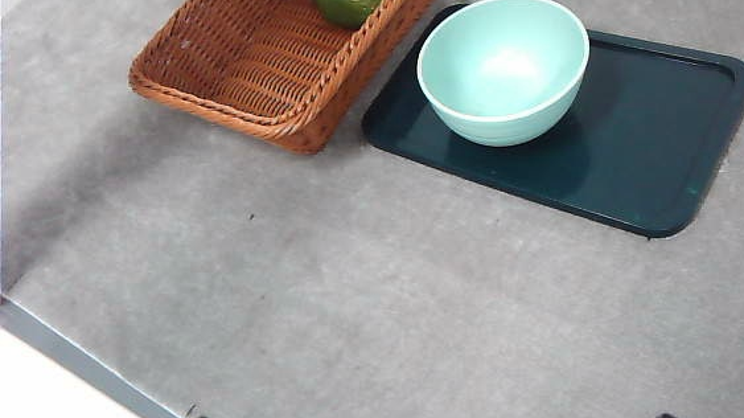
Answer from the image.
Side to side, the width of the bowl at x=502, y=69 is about 118mm.
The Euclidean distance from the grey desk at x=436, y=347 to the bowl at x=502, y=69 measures 228mm.
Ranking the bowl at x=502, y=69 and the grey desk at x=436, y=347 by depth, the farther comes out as the bowl.
